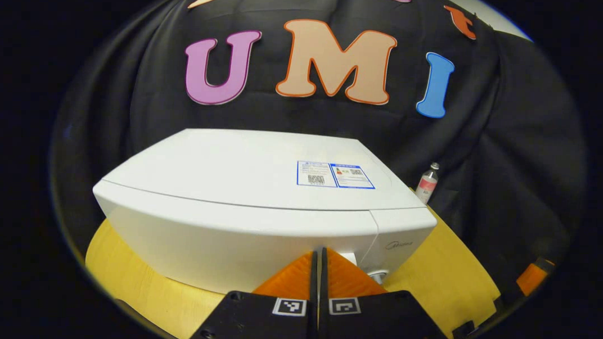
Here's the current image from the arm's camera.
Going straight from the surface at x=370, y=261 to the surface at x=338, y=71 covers 53.2 cm.
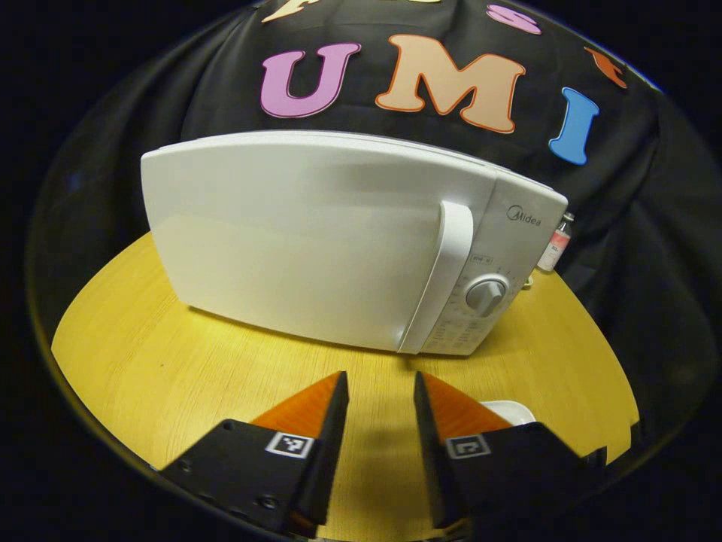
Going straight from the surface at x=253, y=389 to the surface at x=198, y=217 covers 20.2 cm.
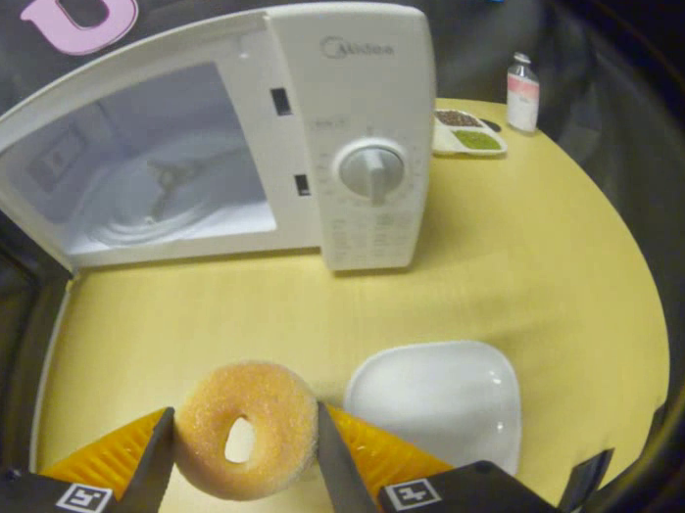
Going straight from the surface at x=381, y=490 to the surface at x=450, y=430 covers 17.5 cm.
